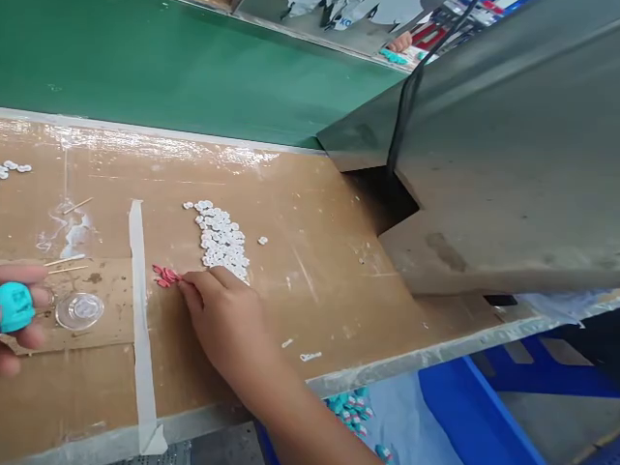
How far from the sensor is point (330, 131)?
651 mm

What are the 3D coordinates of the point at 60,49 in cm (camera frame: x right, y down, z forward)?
(-81.8, -88.5, 75.7)

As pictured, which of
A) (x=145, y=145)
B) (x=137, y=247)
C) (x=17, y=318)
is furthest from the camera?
(x=145, y=145)

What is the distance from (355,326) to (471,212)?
0.247 m

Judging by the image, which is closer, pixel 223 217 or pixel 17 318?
pixel 17 318

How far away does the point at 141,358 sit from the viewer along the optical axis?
261 mm

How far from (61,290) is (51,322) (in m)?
0.033

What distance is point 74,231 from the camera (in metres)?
0.251

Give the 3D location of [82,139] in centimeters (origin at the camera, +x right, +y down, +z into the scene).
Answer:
(-25.6, -14.6, 29.1)

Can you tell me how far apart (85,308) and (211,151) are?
33.6 centimetres

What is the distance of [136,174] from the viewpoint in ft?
1.074

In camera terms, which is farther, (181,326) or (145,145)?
(145,145)

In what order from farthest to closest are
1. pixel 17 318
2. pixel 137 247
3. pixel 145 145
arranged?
pixel 145 145, pixel 137 247, pixel 17 318

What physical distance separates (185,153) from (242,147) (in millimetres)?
124

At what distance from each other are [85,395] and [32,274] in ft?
0.599

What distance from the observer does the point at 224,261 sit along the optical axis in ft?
1.191

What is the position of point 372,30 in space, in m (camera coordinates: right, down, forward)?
(0.216, -0.878, 1.098)

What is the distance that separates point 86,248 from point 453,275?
0.475 m

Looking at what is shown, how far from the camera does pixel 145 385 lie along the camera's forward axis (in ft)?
0.849

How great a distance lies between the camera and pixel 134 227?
0.301m

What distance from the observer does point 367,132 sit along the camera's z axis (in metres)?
0.599

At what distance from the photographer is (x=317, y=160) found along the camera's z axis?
620 mm
